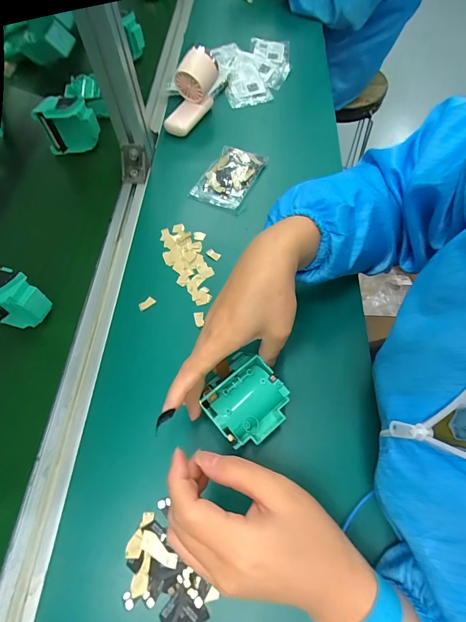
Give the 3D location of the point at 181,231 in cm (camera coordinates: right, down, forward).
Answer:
(-7.1, -10.8, 46.7)

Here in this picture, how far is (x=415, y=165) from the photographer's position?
0.317 m

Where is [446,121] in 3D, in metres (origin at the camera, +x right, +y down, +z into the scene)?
(0.187, -0.166, 0.300)

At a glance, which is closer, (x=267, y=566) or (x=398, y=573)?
(x=267, y=566)

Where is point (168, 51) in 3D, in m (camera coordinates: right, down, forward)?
(-0.121, -0.489, 0.646)

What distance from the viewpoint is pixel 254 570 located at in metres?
0.196

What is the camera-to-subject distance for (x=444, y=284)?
26.8 centimetres

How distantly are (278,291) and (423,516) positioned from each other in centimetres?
18.4

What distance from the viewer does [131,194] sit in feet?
1.692

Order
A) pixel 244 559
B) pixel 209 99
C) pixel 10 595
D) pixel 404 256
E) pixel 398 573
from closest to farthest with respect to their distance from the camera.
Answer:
pixel 244 559 < pixel 398 573 < pixel 10 595 < pixel 404 256 < pixel 209 99

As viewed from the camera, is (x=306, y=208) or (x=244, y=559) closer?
(x=244, y=559)

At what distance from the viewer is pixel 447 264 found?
26.6 centimetres

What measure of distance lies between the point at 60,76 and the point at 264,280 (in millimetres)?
630

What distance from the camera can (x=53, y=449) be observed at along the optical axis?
1.116ft

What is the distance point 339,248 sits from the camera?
0.310 m

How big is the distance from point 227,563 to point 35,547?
0.211 metres

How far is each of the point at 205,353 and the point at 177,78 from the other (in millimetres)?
465

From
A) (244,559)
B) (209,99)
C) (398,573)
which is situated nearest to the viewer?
(244,559)

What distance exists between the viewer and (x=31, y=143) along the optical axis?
0.594 m

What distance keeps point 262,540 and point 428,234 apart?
29.9cm

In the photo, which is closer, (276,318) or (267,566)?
(267,566)

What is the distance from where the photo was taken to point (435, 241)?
327 millimetres

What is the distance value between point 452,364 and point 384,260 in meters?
0.177
